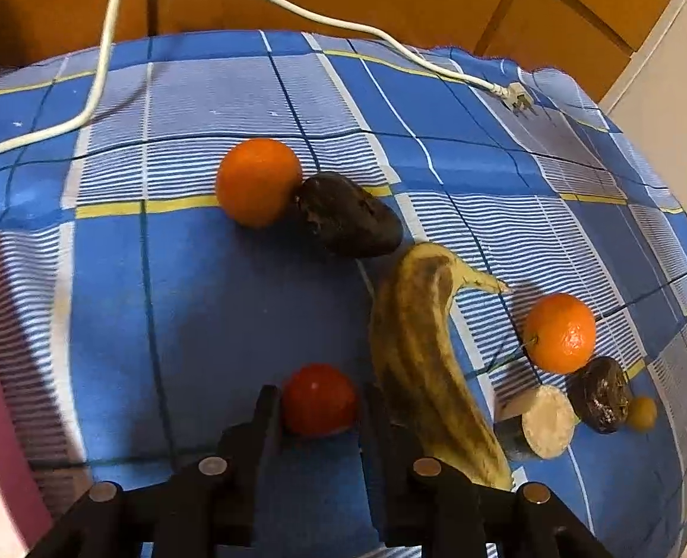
Measured from the camera, is the spot at (291, 349) farther than the spot at (70, 470)? Reply YES or NO. YES
Distance from the spot at (225, 95) to the spot at (291, 349)? 0.174m
Which one is deeper in the image, the spot at (600, 243) or the spot at (164, 215)? the spot at (600, 243)
Give the depth of the spot at (400, 270) relative to the camera. 0.148m
Can you tell if the spot at (225, 95) is closer to the camera than the spot at (575, 164)? Reply YES or NO. YES
What's the distance between the spot at (600, 243) and the spot at (70, 470)? 0.376m
